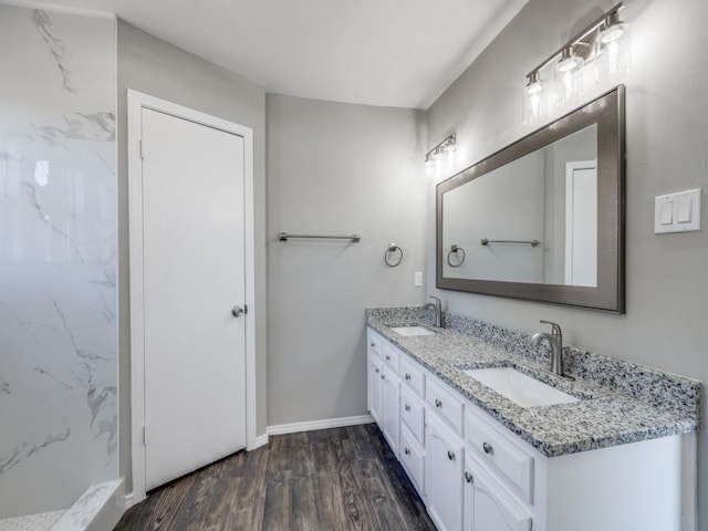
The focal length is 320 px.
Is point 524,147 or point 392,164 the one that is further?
point 392,164

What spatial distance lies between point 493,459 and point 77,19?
265cm

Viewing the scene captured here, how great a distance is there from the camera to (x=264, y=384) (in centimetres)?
228

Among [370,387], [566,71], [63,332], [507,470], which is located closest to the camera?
[507,470]

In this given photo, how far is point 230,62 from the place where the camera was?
6.64 ft

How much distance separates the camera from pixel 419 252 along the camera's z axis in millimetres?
2602

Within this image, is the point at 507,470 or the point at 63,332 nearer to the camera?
the point at 507,470

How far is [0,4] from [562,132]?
8.65 feet

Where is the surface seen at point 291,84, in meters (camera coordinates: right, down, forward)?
(-0.44, -1.27, 2.25)

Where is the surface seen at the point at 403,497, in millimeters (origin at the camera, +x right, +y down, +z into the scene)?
(266, 1251, 1729)

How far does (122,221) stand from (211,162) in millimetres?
618

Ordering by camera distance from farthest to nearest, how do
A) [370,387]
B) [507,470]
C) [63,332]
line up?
[370,387] → [63,332] → [507,470]

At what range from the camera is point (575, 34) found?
4.21ft

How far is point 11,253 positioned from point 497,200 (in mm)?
2442

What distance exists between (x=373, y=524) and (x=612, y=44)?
7.26 ft

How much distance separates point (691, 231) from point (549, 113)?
2.53 ft

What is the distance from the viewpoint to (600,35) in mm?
1124

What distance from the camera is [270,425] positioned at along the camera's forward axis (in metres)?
2.38

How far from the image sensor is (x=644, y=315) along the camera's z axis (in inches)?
41.3

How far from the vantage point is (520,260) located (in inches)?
63.6

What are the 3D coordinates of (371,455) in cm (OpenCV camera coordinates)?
(11, 125, 212)

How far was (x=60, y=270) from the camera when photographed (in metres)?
1.55
